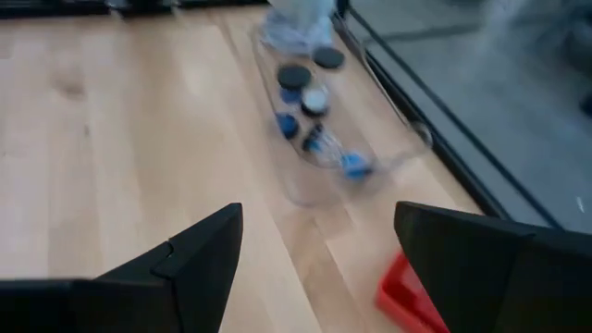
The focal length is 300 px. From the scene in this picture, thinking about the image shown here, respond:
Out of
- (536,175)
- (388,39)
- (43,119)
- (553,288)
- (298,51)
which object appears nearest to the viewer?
(553,288)

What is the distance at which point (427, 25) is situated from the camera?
256.1 cm

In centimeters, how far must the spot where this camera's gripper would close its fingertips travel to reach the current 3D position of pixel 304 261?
25.6

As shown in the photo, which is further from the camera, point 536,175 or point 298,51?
point 536,175

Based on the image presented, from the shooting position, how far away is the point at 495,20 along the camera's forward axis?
111.62 inches

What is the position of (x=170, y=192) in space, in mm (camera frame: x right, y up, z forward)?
(-152, -34, 369)

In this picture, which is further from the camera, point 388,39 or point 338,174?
point 388,39

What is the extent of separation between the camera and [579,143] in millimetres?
1956

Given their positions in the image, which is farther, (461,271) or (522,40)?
(522,40)

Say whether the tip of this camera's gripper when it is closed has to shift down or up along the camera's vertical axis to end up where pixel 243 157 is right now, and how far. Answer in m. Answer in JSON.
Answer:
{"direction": "up", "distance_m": 0.029}

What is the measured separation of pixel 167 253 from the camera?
0.067 metres

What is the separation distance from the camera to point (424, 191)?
435 mm

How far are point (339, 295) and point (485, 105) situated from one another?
7.134 feet

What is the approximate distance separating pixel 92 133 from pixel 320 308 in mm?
365

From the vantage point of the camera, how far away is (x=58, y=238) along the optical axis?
31.7cm

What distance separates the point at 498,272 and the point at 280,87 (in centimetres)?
34.9

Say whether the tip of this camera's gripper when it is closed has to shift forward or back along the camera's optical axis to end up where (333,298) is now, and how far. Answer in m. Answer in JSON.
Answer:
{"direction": "forward", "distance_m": 0.220}

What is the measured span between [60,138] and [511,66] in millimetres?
2964

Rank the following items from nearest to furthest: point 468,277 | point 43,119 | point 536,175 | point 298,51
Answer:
point 468,277 < point 43,119 < point 298,51 < point 536,175

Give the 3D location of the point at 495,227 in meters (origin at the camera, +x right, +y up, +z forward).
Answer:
(0.048, -0.015, 0.071)

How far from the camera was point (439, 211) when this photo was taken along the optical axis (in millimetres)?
87

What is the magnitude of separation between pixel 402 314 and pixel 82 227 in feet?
1.138

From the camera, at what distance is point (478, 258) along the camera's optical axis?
6.7cm

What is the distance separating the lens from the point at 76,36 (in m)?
0.502

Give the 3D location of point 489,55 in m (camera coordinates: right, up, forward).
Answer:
(1.591, 0.889, 2.430)

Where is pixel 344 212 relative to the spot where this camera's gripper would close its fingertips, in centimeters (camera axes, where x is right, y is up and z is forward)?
(5.5, -4.3, 28.5)

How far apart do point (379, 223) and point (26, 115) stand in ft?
1.609
